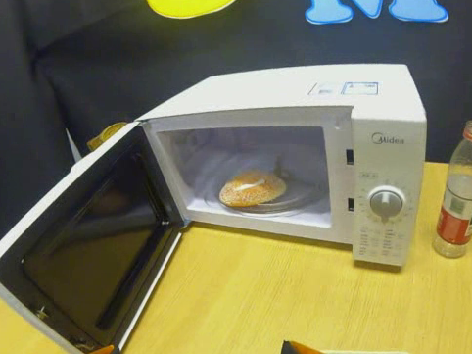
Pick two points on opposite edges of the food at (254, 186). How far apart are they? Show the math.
Physical size ≈ 11.0 cm
Endpoints: (220, 195), (282, 179)
Apparent size = sqrt((282 - 220)^2 + (195 - 179)^2) = 64 px
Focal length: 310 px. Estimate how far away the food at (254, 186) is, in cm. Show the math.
Depth = focal length * physical size / apparent size = 310 * 11.0 / 64 = 53.3 cm
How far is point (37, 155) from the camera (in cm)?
96.5
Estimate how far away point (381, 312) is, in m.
0.34
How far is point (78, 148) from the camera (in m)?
1.05
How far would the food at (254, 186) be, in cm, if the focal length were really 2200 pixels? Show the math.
Depth = focal length * physical size / apparent size = 2200 * 11.0 / 64 = 378.1 cm
